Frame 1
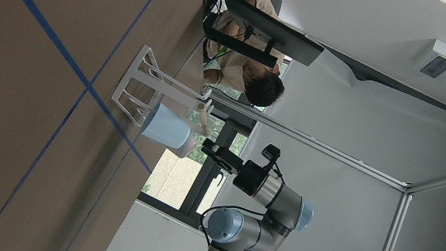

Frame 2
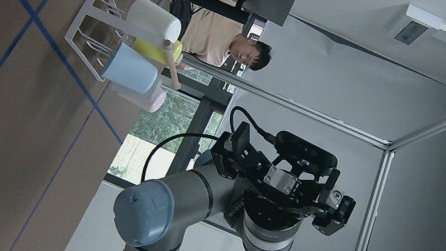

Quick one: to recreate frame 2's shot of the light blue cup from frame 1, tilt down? Yes
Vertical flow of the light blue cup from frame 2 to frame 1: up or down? Down
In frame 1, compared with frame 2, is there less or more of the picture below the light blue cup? Less
